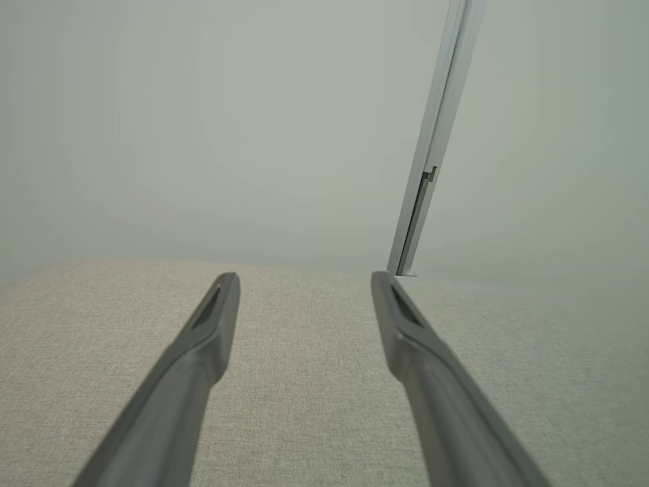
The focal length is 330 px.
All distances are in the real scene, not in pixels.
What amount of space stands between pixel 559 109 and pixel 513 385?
0.676 m

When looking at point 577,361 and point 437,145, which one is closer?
point 577,361

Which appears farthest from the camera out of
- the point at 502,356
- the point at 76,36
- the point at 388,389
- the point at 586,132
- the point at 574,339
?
the point at 586,132

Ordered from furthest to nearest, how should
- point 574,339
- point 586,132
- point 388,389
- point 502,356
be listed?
point 586,132, point 574,339, point 502,356, point 388,389

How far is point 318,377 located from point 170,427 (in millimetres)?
237

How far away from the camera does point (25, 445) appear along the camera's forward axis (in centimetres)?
19.4

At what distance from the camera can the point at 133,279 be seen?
40.5 centimetres

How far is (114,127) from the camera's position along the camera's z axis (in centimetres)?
62.8

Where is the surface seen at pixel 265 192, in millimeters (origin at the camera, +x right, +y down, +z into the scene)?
(-128, -111, 714)

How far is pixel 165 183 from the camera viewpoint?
68.1 centimetres

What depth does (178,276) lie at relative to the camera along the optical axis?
0.425 m

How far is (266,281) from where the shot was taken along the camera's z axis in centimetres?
44.2

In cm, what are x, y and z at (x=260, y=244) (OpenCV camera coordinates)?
(-14.8, 0.1, 75.8)

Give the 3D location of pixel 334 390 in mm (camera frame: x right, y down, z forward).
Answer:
(8, 122, 270)

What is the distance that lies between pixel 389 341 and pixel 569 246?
3.212 ft

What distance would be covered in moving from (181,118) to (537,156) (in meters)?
0.766

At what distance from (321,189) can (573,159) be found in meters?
0.580

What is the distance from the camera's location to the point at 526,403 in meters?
0.283

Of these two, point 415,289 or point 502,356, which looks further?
point 415,289

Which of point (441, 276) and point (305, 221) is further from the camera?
point (441, 276)

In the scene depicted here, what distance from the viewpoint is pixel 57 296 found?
35.2cm

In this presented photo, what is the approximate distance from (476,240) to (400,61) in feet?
1.472

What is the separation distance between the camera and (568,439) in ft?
0.834
